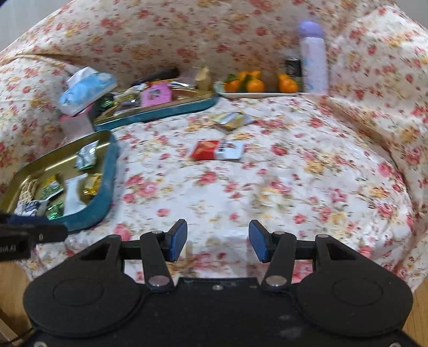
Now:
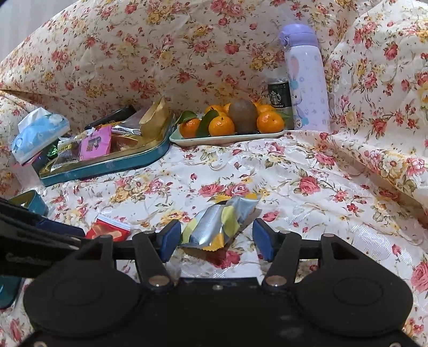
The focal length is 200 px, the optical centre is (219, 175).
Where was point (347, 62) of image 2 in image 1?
[343, 51]
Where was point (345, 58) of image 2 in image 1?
[342, 48]
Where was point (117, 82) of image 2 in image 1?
[165, 48]
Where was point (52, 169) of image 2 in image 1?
[115, 115]
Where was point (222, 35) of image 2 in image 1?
[255, 21]
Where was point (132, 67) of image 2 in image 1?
[180, 38]
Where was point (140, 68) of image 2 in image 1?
[187, 39]
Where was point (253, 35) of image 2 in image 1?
[277, 24]
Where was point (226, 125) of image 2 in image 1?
[260, 85]
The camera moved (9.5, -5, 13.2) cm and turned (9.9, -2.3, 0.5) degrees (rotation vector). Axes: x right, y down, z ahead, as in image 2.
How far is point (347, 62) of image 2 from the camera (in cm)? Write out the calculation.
Match in image 1: (343, 51)
Lens distortion: too large to triangulate
Depth by eye: about 23.3 cm
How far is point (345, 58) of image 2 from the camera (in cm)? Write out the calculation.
Match in image 1: (342, 48)
Lens distortion: too large to triangulate
Depth by eye: about 23.6 cm
